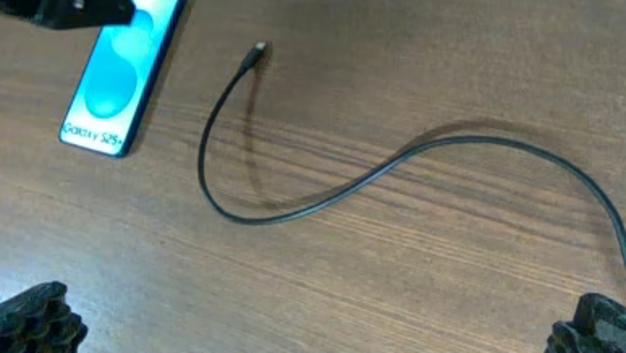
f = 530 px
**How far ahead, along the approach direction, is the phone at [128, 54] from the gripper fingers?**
Approximately 36.3 centimetres.

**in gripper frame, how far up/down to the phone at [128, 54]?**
6.2 centimetres down.

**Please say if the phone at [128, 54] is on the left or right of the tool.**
Left.

